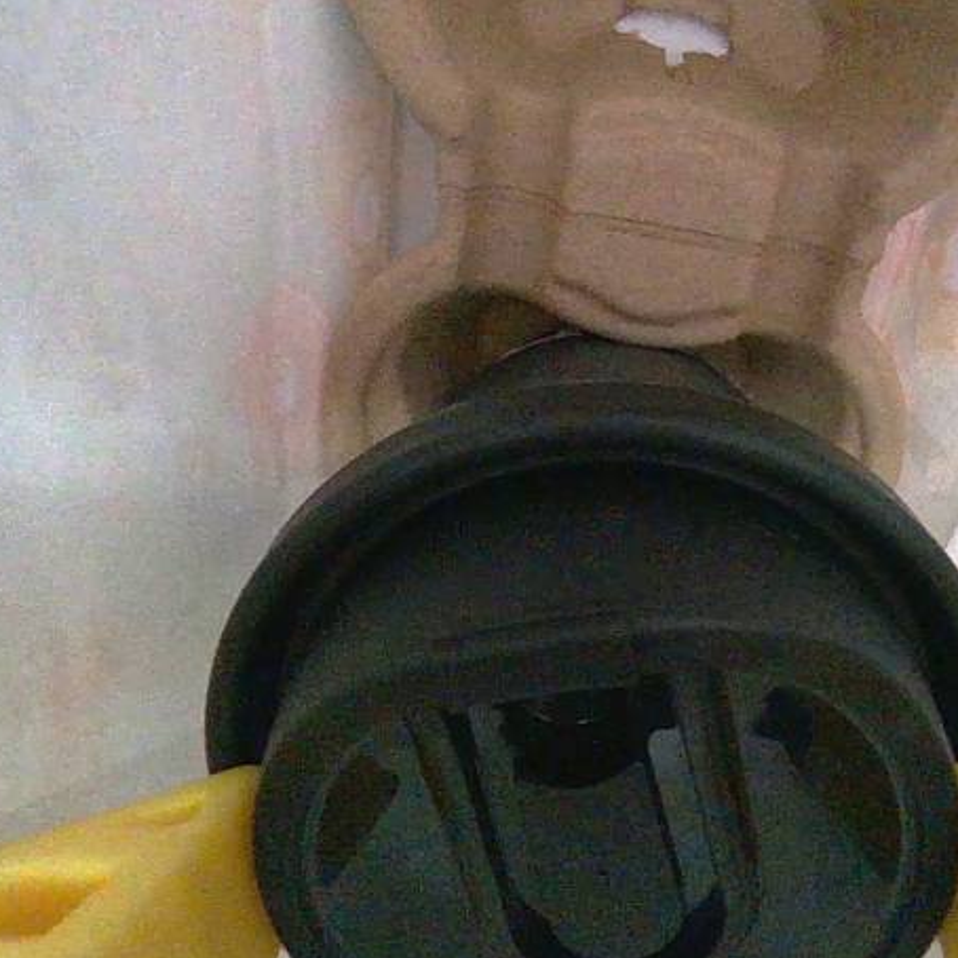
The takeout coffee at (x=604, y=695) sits 23mm from the gripper's fingertips.
